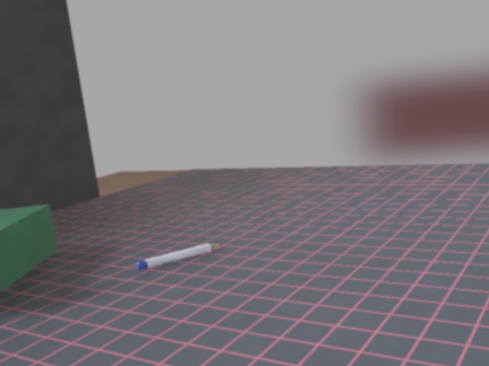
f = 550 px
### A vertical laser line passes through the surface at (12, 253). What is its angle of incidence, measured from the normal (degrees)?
90

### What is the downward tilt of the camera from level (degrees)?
10

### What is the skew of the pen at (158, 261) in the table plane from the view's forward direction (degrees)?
64

